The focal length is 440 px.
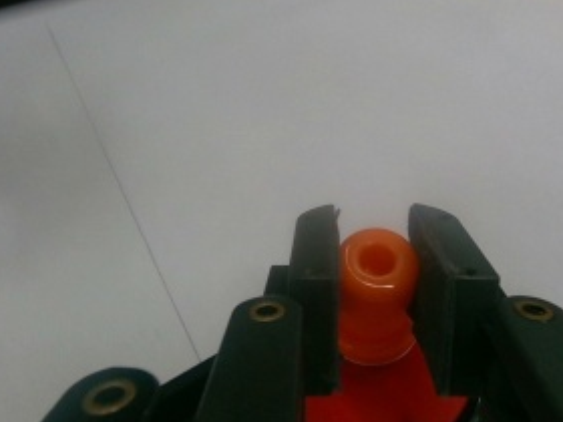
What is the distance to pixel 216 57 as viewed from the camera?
269 mm

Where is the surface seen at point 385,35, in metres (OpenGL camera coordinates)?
(0.062, 0.105, -0.257)

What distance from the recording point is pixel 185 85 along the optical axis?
25.2 cm

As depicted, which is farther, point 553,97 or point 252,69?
point 252,69

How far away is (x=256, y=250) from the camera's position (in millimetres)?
163

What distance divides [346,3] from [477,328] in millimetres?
276

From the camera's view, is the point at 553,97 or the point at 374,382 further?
the point at 553,97

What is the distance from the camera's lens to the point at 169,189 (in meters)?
0.19

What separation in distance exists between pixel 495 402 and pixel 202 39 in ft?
0.90

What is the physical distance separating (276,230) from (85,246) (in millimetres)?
75

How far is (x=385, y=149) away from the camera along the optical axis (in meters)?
0.19

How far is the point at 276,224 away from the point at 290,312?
0.329ft

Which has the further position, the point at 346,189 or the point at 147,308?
the point at 346,189

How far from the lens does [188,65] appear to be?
0.877ft

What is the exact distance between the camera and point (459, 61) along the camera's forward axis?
22.6 centimetres

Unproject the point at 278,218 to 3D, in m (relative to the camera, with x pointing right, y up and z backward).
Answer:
(-0.001, -0.003, -0.171)

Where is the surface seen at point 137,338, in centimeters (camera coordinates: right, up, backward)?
(-4.6, -4.1, -14.6)

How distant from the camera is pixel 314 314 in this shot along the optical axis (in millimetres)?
75

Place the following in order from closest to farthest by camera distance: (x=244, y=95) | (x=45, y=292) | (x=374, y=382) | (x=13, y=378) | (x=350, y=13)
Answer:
(x=374, y=382)
(x=13, y=378)
(x=45, y=292)
(x=244, y=95)
(x=350, y=13)

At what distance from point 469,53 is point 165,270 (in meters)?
0.19

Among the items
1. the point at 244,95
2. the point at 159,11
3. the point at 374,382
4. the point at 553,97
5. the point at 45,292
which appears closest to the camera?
the point at 374,382

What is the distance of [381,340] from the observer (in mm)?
91

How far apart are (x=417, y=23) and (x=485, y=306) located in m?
0.24
